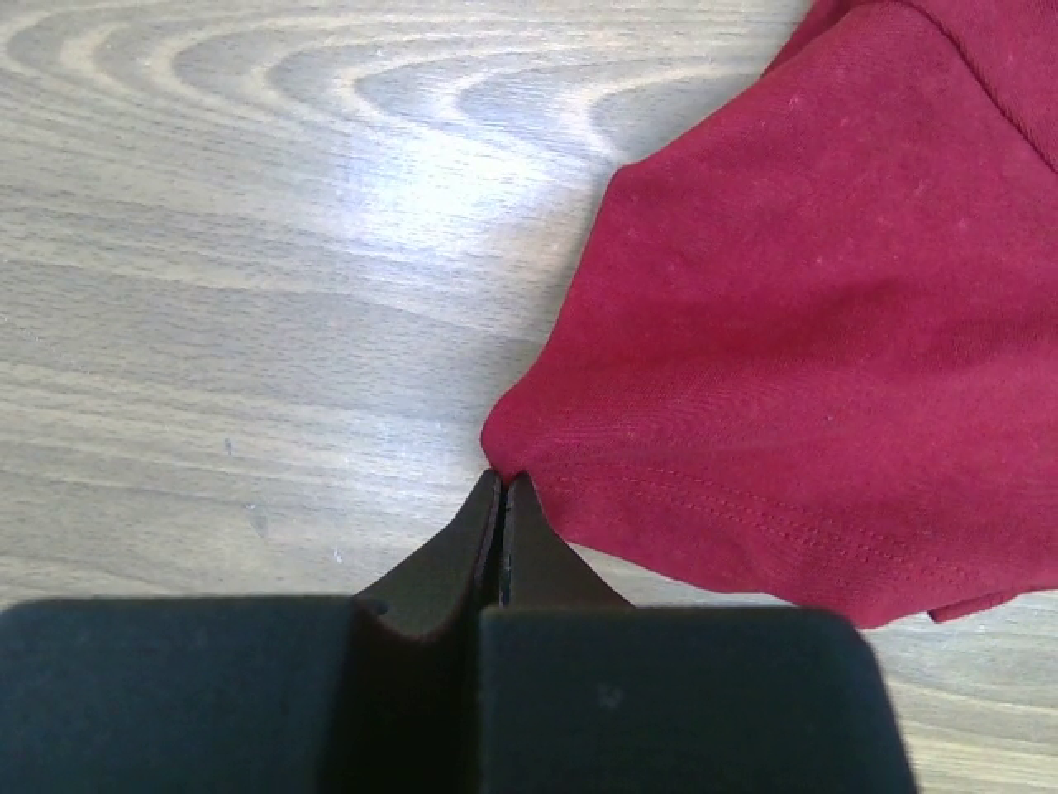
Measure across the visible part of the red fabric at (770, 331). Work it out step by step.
Real size ≈ 14.2 cm
Edges: (770, 68), (770, 593)
Size in pixels = 593 - 68 = 525 px
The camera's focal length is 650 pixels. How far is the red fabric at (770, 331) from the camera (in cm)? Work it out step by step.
Distance = focal length × real size / size in pixels = 650 × 14.2 / 525 = 17.6 cm
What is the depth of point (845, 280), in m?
0.172
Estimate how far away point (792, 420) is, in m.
0.171
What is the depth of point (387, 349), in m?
0.189
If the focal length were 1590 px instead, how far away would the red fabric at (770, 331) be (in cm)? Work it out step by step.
Distance = focal length × real size / size in pixels = 1590 × 14.2 / 525 = 43.0 cm
